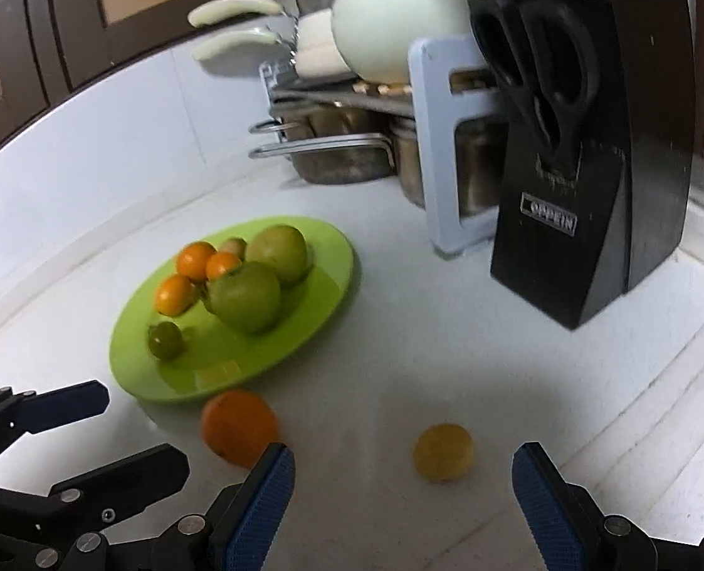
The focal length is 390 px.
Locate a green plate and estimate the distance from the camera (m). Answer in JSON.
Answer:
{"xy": [330, 263], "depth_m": 0.297}

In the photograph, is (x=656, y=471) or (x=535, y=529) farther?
(x=656, y=471)

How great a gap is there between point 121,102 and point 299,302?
0.452 meters

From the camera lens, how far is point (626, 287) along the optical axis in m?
0.218

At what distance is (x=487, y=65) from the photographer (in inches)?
8.51

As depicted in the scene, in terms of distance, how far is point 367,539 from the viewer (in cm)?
14.7

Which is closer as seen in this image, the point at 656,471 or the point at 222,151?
the point at 656,471

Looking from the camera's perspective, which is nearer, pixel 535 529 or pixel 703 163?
pixel 535 529

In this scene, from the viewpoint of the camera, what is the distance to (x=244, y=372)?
22.3cm

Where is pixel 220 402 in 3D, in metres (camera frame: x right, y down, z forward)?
(-0.067, 0.056, 0.180)

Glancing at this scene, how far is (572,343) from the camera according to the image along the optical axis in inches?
8.22

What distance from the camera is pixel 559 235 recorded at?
7.89 inches

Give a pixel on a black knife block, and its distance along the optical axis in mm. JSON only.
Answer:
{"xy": [593, 175], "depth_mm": 167}

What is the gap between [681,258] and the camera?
0.247 meters

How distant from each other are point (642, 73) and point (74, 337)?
1.697ft

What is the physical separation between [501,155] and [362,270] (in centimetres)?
15.3

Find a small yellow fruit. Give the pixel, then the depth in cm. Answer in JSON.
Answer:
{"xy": [444, 452], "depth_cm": 15.3}

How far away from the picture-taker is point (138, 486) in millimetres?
99

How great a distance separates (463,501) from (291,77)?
0.561 metres

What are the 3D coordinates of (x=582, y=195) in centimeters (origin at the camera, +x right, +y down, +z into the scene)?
(12.1, -5.3, 17.8)
